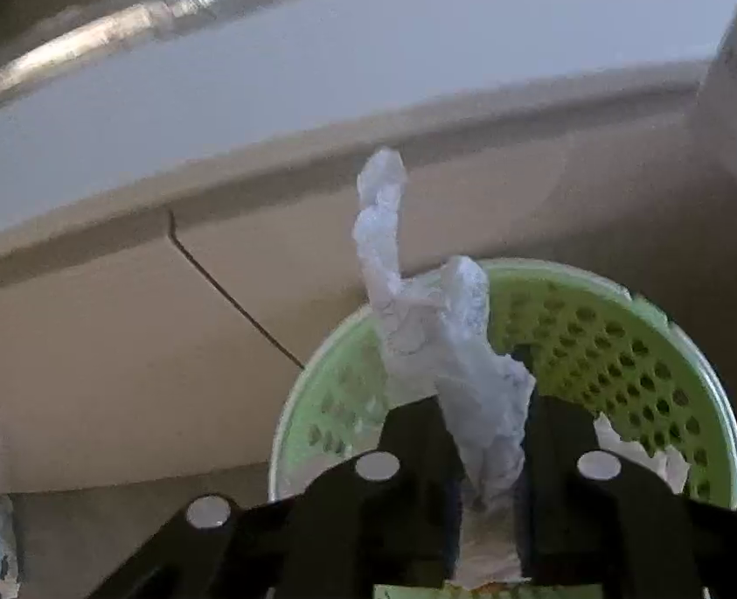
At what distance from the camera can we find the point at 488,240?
0.30 metres

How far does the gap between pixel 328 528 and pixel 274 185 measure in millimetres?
177

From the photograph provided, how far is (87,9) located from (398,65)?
175 mm

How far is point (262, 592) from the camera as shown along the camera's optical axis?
7.4 cm

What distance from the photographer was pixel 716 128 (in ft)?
0.35

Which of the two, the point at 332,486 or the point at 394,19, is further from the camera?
the point at 394,19

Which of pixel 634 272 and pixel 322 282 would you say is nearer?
pixel 322 282

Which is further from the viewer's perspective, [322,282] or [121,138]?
[322,282]

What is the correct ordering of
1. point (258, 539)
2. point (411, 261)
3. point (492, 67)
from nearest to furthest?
point (258, 539) < point (492, 67) < point (411, 261)

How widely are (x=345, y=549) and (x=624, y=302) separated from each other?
0.28 m

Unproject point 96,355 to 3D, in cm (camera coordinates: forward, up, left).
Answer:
(35.1, -4.4, 19.7)

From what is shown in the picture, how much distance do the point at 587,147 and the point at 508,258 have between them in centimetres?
9.2

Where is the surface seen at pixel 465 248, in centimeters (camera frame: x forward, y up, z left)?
(30.4, 2.9, -5.5)

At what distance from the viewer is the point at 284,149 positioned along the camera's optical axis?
18.3cm

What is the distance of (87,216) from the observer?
19.3 centimetres

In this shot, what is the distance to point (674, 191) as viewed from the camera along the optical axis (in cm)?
27.9

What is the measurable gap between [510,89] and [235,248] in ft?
0.50

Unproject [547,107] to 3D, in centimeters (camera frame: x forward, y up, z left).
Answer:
(18.5, 7.2, -6.6)

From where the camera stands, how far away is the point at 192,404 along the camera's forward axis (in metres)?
0.50

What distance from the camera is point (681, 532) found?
0.191 feet

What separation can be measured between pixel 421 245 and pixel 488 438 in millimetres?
211

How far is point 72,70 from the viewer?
21.4 centimetres

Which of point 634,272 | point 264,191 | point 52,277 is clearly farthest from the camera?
point 634,272
